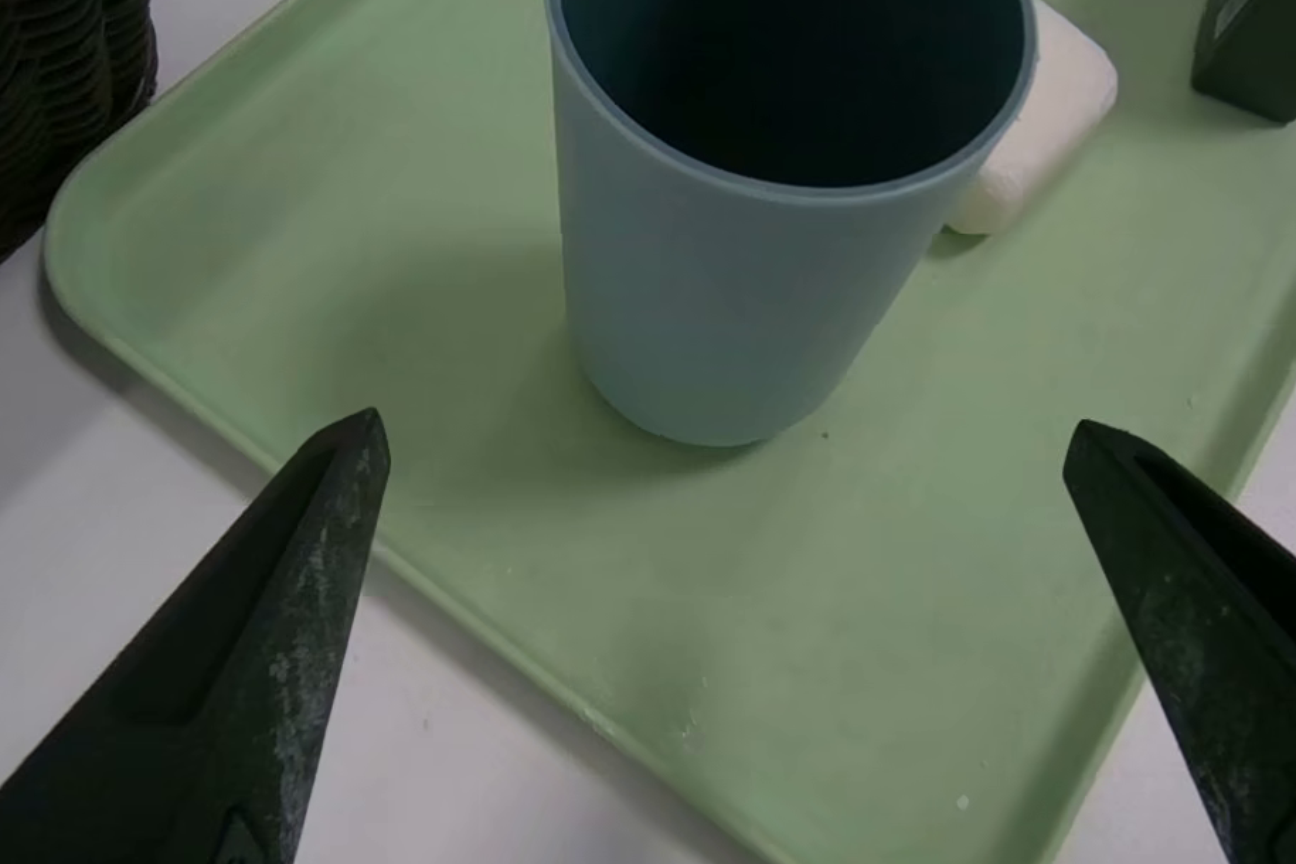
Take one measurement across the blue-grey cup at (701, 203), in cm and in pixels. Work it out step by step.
Physical span: about 6.3 cm
Endpoints: (560, 203), (952, 203)
Apparent span = 952 - 560 = 392 px
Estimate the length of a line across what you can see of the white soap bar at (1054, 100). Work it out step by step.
Physical span: about 5.7 cm
Endpoints: (1005, 228), (1081, 31)
Apparent span = sqrt((1081 - 1005)^2 + (228 - 31)^2) = 211 px
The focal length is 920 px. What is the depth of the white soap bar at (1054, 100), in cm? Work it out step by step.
Depth = focal length * physical span / apparent span = 920 * 5.7 / 211 = 24.9 cm
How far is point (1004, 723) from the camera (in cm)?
20.2
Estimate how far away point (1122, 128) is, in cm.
26.4
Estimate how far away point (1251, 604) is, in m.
0.087
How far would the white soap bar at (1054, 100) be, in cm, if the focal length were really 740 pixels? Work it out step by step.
Depth = focal length * physical span / apparent span = 740 * 5.7 / 211 = 20.0 cm
